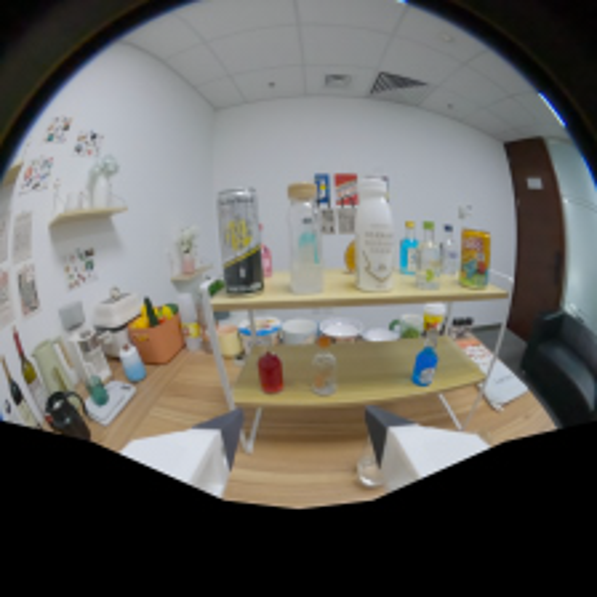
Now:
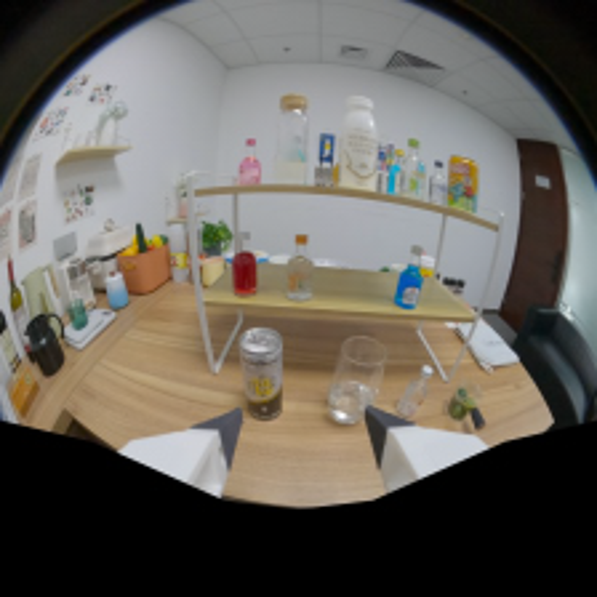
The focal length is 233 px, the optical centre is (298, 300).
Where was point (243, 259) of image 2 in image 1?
[269, 362]
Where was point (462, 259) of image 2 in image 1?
hidden
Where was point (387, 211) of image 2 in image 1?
hidden
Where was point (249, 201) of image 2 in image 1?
hidden
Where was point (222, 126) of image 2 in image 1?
[216, 173]
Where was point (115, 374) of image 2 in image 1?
hidden
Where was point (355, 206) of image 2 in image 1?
hidden
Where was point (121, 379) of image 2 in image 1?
hidden
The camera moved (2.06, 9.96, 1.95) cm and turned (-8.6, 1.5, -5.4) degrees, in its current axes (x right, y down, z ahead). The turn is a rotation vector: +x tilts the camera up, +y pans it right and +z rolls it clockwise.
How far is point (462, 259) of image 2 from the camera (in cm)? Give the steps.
Match in image 1: hidden, so can't triangulate
Depth by eye ≈ 205.5 cm
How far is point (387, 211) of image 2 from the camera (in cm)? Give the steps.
Match in image 1: hidden, so can't triangulate
Depth by eye ≈ 193.5 cm
